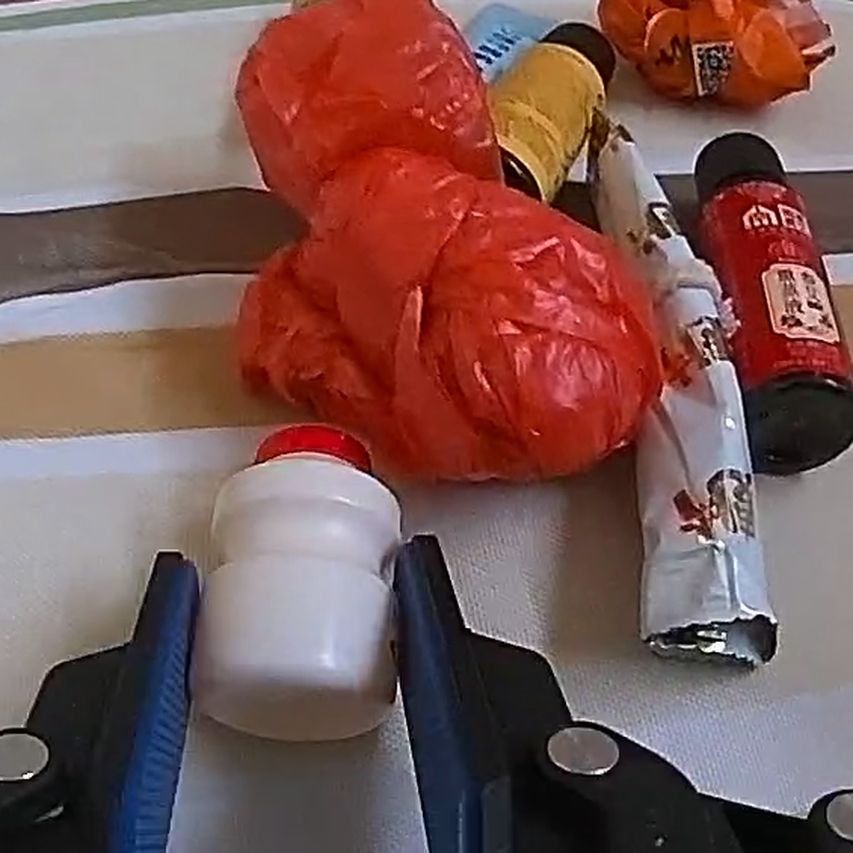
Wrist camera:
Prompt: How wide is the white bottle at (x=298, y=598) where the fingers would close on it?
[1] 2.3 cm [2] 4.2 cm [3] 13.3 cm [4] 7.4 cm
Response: [1]

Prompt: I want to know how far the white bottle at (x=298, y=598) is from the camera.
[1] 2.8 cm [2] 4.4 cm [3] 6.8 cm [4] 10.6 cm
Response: [4]

